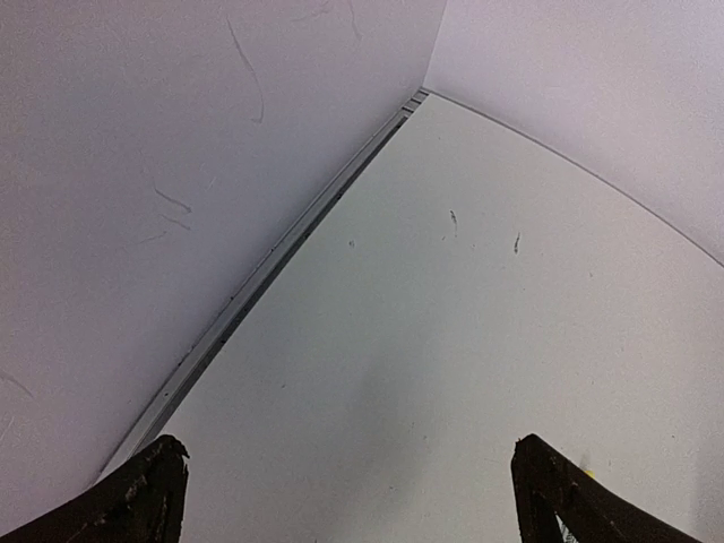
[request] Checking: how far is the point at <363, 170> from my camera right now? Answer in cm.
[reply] 35.4
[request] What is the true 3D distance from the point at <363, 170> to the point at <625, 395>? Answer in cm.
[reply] 30.8
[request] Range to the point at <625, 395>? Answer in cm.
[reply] 24.9
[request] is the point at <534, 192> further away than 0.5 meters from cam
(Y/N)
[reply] N
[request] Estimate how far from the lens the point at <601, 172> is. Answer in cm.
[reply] 44.5
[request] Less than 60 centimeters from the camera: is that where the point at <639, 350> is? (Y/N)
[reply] Y
